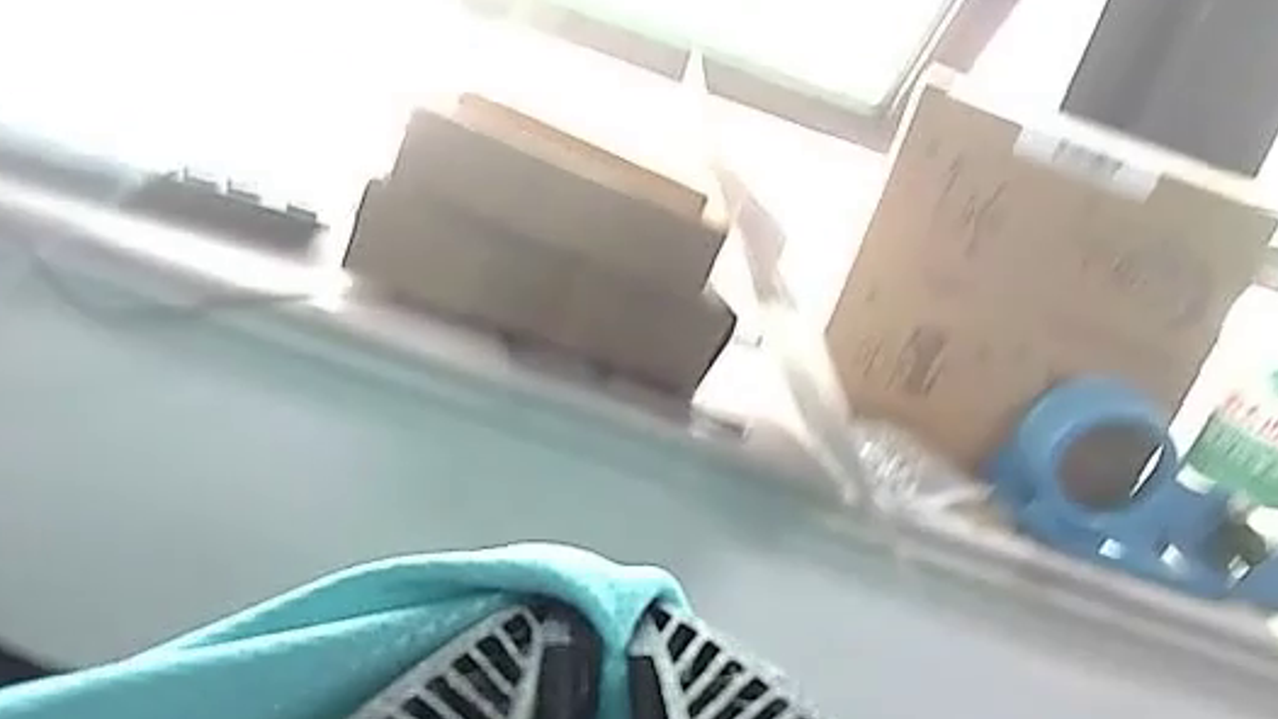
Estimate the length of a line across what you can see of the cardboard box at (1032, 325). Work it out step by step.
Actual span ≈ 19.9 cm
Opposite edges: (978, 468), (1107, 132)
Apparent span = √((1107 - 978)² + (468 - 132)²) = 360 px
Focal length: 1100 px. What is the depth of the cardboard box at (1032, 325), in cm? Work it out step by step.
Depth = focal length · actual span / apparent span = 1100 · 19.9 / 360 = 60.8 cm
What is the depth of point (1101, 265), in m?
0.612
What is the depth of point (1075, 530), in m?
0.600
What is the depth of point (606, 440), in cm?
55.7
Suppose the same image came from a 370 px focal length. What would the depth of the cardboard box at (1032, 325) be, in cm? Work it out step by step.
Depth = focal length · actual span / apparent span = 370 · 19.9 / 360 = 20.5 cm
